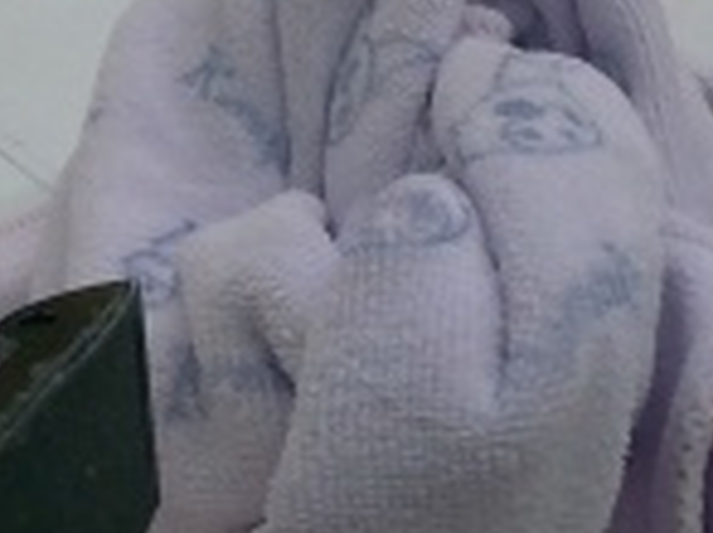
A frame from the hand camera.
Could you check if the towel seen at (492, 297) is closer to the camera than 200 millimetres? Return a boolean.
True
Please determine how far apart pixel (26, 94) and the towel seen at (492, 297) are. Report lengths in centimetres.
~19.5 centimetres.
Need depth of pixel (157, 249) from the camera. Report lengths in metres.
~0.154 metres.
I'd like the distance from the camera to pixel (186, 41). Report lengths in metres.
~0.189 metres.
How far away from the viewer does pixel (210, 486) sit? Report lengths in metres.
~0.119 metres.
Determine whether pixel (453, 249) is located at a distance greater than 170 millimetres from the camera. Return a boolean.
False
